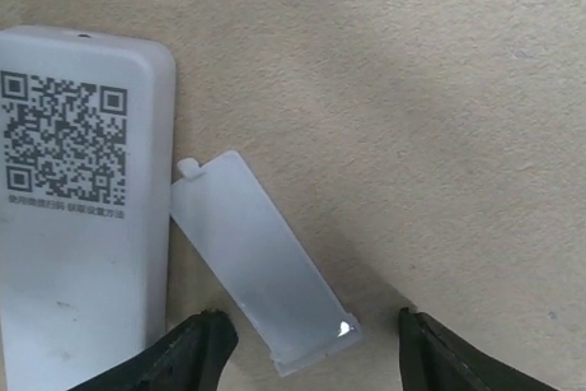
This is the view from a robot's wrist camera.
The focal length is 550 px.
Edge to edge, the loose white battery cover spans 1.0 inches.
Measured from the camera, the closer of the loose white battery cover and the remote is the remote.
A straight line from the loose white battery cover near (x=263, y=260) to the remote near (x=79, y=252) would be 1.8 inches long.
